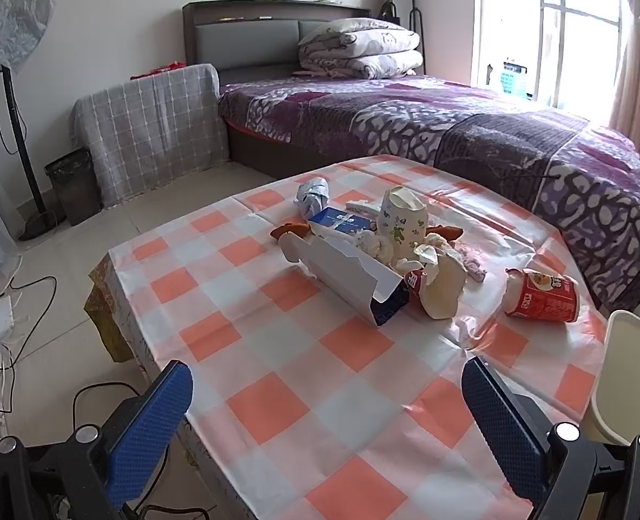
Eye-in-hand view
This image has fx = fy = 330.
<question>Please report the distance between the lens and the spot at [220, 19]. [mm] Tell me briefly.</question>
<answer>Its depth is about 1501 millimeters.</answer>
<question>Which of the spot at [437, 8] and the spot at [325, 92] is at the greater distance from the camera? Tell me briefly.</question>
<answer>My answer is the spot at [437, 8].</answer>
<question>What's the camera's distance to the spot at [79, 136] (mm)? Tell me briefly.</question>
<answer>I'd say 1079 millimeters.</answer>
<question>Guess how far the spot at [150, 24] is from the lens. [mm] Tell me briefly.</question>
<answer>It's roughly 1337 millimeters from the lens.</answer>
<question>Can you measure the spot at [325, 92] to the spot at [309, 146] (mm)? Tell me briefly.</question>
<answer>Close to 326 millimeters.</answer>
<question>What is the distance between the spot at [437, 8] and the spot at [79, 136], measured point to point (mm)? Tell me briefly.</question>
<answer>Approximately 2811 millimeters.</answer>
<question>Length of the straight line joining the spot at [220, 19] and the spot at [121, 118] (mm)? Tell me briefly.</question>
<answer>~913 millimeters</answer>
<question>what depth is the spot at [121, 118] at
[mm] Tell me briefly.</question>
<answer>Estimated at 1127 millimeters.</answer>
